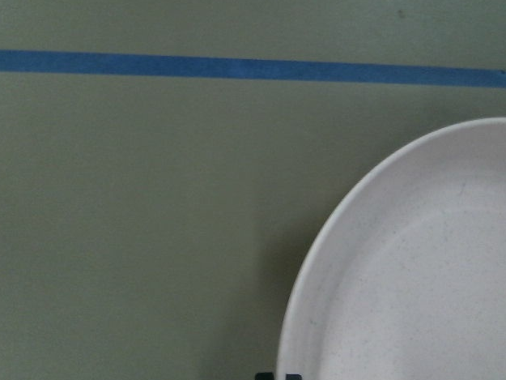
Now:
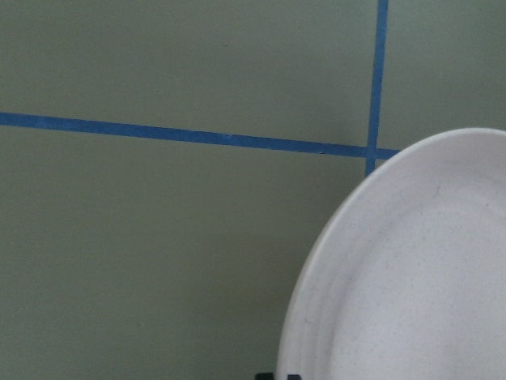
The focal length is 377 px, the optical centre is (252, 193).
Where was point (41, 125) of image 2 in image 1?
[237, 73]
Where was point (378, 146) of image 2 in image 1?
out of view
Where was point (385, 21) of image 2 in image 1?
out of view
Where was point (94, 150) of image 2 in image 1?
[319, 109]
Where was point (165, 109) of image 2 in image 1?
[417, 38]
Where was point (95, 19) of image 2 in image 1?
out of view
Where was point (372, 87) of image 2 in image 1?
out of view
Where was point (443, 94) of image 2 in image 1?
out of view
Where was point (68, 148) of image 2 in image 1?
[280, 109]
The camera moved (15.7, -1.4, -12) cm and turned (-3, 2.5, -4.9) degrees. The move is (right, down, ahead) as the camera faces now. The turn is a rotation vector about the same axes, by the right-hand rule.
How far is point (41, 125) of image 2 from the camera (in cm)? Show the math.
Match in image 1: (237, 73)
Lens distortion: small
Without the rotation = (237, 73) rotated by (3, -2.5, 4.9) degrees = (231, 49)
Shift in x = 231 - 41 = 190 px
Pixels from centre = 231 - 252 = -21 px
Depth = (focal length * move right - pixels from centre * move ahead) / shift = (377 * 15.7 - (-21) * (-12)) / 190 = (5918.9 - 252) / 190 = 5666.9 / 190 = 29.8 cm
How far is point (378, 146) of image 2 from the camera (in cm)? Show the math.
Match in image 1: out of view, so can't triangulate
Depth by eye: about 35.3 cm
